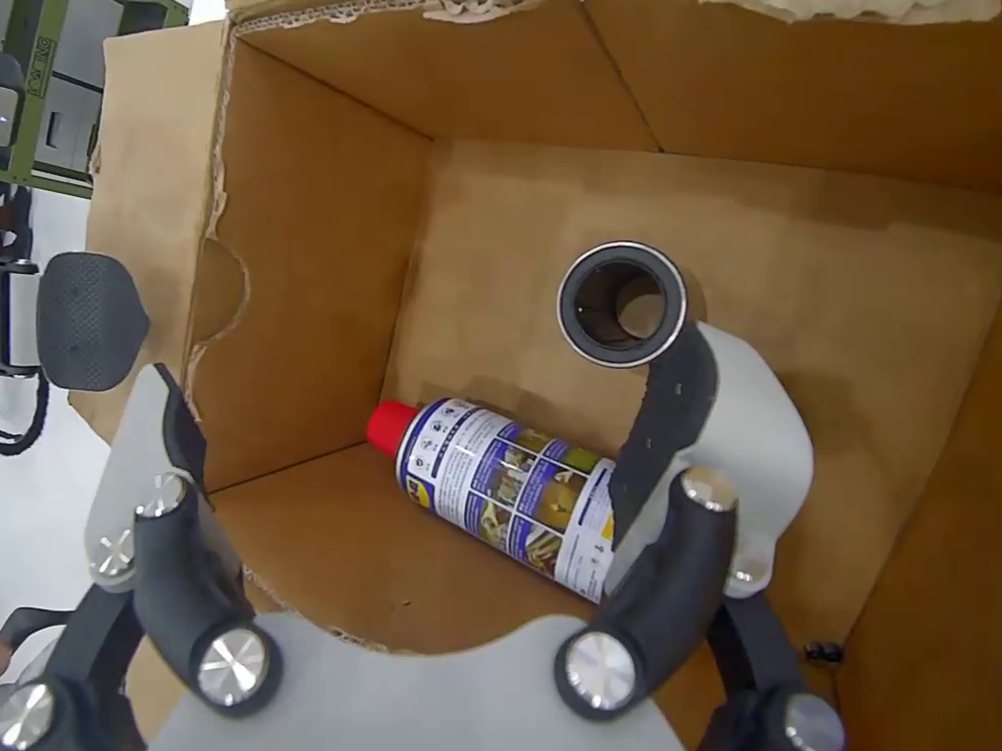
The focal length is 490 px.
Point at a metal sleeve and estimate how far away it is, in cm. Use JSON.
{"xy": [621, 303], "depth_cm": 24.3}
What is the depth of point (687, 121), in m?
0.189
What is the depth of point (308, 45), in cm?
19.2
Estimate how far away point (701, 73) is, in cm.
14.4
